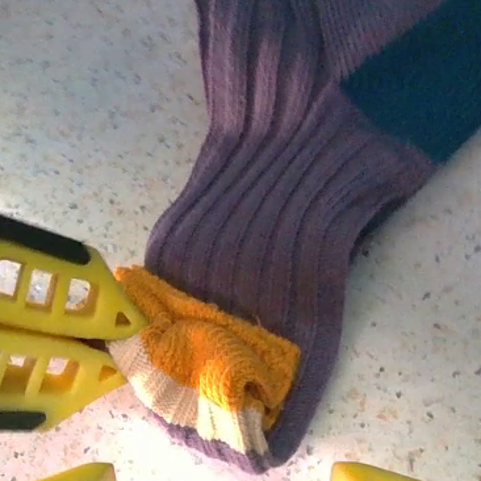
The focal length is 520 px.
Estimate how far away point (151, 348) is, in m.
0.15
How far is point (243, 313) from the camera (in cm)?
16.4
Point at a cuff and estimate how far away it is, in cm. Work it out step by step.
Location: (213, 359)
Endpoints: (163, 419), (217, 308)
Size in pixels = √((217 − 163)² + (419 − 308)²) = 123 px
True size ≈ 3.7 cm
Distance = focal length × true size / size in pixels = 520 × 3.7 / 123 = 15.6 cm
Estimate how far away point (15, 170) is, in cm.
24.1
